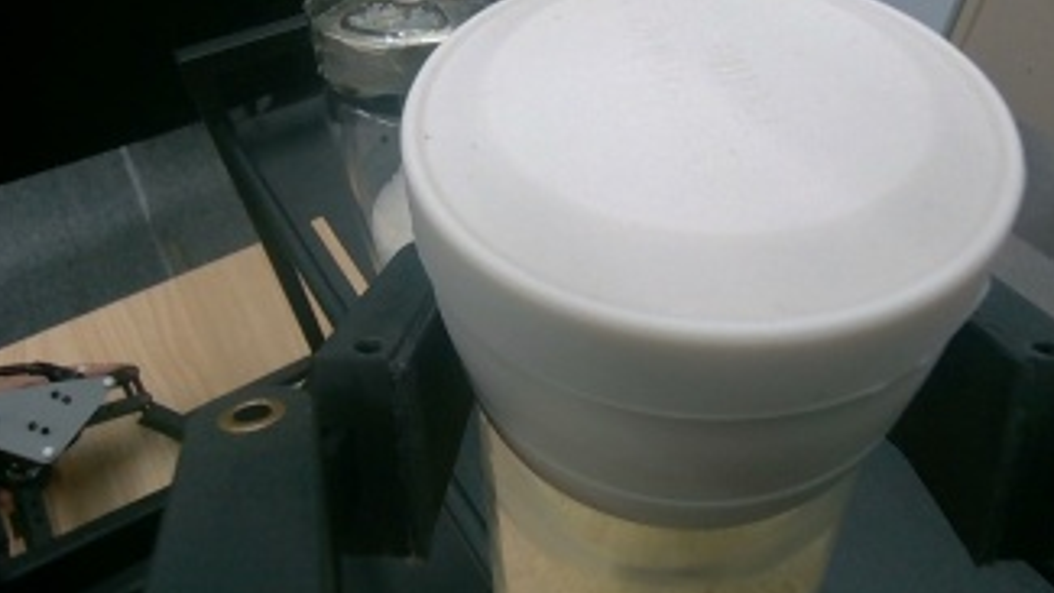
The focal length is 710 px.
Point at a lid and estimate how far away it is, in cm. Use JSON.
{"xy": [711, 150], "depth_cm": 6.5}
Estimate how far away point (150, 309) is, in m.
0.608
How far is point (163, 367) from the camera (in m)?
0.566
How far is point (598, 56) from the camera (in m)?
0.074
